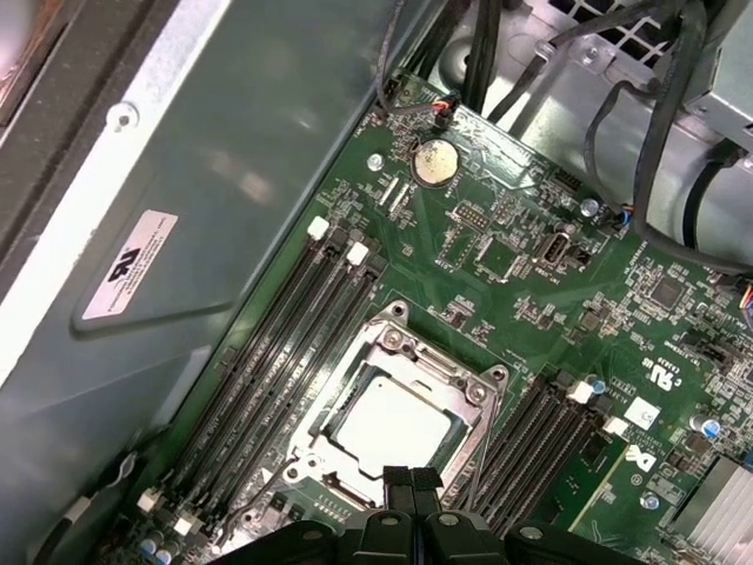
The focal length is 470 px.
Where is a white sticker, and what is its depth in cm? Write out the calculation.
Pixel: (145, 241)
Edges: (99, 317), (162, 213)
Apparent size = sqrt((162 - 99)^2 + (317 - 213)^2) = 122 px
True size: about 3.0 cm
Depth = focal length * true size / apparent size = 470 * 3.0 / 122 = 11.6 cm
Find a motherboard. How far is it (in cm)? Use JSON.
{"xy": [455, 314], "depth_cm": 21.8}
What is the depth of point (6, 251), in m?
0.07
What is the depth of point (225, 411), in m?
0.22
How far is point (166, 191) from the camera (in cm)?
10.5
